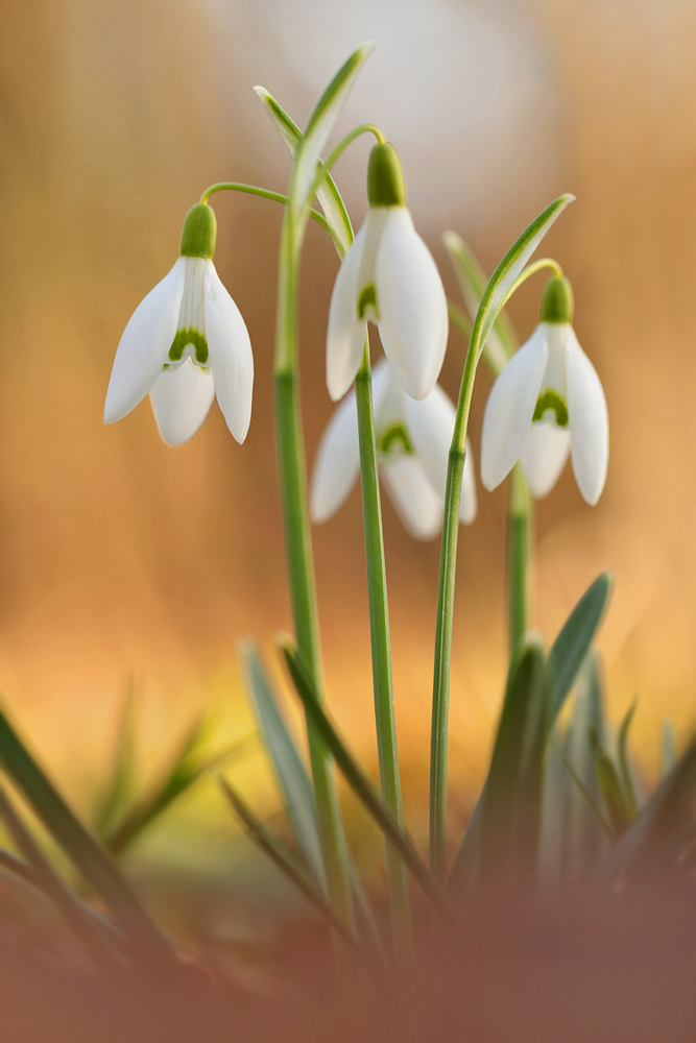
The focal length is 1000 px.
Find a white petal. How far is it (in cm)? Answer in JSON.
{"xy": [410, 305], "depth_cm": 11.5}
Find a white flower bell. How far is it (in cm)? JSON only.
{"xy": [387, 291], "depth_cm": 11.6}
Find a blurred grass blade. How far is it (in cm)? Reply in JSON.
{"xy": [360, 777], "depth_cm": 11.8}
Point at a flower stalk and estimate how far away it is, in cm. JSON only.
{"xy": [451, 529], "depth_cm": 12.5}
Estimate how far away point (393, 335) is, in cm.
11.6
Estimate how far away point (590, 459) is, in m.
0.14
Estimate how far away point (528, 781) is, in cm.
12.4
